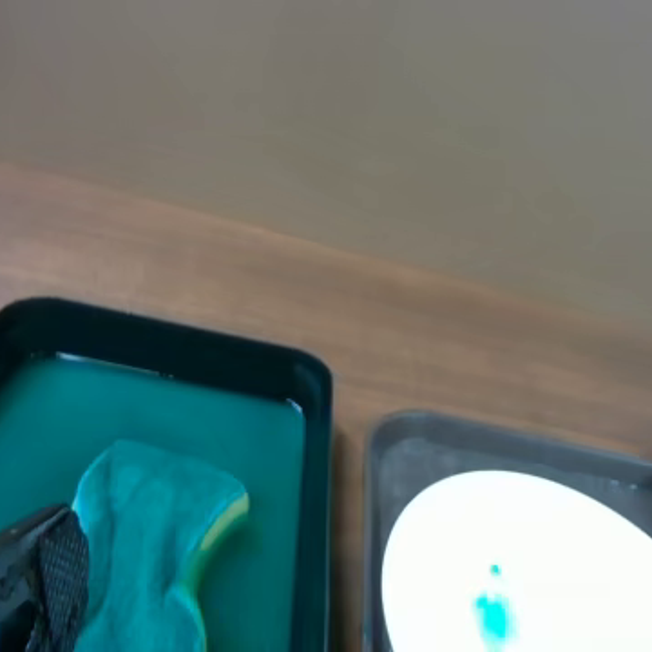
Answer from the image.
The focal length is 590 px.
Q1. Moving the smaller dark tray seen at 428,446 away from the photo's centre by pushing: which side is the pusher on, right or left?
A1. left

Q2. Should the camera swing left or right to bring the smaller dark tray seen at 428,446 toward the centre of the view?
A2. right

